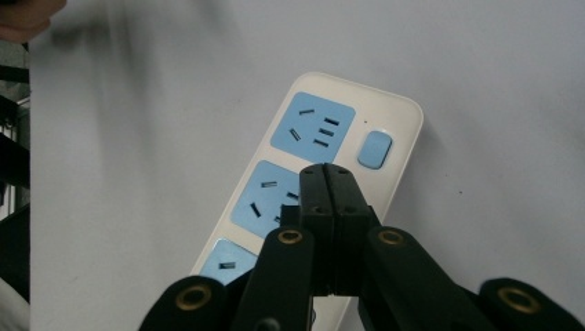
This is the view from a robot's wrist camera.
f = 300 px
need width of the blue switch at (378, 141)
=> about 1.2 centimeters
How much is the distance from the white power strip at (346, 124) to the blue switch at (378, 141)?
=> about 1.8 centimeters
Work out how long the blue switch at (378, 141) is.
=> about 1.8 centimeters
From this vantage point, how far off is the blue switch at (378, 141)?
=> about 14.0 centimeters
